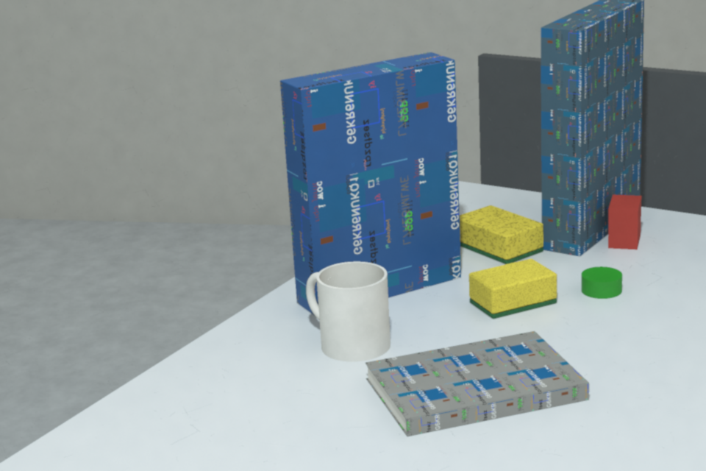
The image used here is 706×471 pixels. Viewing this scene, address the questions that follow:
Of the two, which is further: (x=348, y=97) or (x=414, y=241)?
(x=414, y=241)

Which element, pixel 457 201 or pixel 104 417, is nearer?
pixel 104 417

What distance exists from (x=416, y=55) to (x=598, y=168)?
304mm

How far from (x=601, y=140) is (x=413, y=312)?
359mm

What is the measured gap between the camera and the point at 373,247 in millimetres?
1653

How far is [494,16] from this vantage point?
3.97 m

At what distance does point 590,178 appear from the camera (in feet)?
5.80

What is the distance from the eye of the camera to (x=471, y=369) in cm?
144.8

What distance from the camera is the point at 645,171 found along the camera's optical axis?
2.07m

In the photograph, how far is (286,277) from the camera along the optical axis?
3952 millimetres

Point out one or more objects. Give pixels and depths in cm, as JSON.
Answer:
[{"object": "mug", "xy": [351, 310], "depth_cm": 150.3}, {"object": "book", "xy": [475, 383], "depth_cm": 141.7}]

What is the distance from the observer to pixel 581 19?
68.06 inches

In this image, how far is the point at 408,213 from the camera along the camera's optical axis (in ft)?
5.46

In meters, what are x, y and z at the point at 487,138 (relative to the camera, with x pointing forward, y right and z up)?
(2.194, 0.219, 0.157)

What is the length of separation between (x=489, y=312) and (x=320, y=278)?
219 mm

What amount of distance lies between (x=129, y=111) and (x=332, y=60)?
695 millimetres

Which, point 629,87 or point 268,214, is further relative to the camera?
point 268,214

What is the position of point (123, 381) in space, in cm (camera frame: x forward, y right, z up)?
(337.6, -57.2, -36.4)
